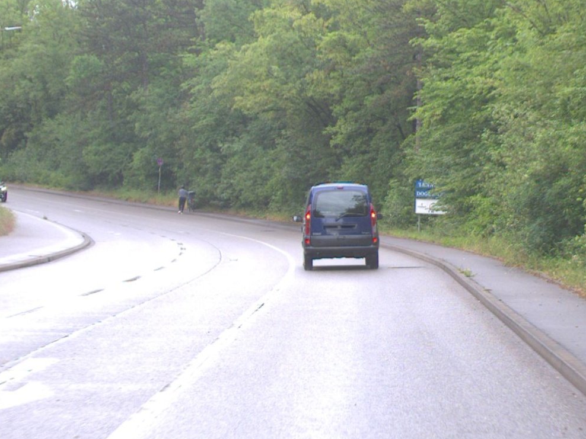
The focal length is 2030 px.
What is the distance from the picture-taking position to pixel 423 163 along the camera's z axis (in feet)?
250

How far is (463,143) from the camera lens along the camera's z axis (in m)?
67.6

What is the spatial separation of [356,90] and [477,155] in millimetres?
16592

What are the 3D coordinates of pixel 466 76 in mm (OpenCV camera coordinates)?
(5409, -4446, 63267)

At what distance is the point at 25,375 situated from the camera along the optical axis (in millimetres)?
17358

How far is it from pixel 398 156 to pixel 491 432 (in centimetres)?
6595

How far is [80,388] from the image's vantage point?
640 inches

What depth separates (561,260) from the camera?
38088 millimetres

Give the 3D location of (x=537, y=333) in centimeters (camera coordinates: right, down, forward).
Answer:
(264, 124, 2197)

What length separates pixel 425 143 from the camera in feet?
221

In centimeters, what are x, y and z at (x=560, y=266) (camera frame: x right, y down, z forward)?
(493, 86, 3722)

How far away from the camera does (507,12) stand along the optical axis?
2466 inches

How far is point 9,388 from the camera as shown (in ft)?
53.5

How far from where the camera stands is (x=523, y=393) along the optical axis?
15.8m

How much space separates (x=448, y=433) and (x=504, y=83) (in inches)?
1657

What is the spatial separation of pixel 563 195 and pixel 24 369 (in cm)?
2076

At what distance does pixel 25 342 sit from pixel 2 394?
5.53 m
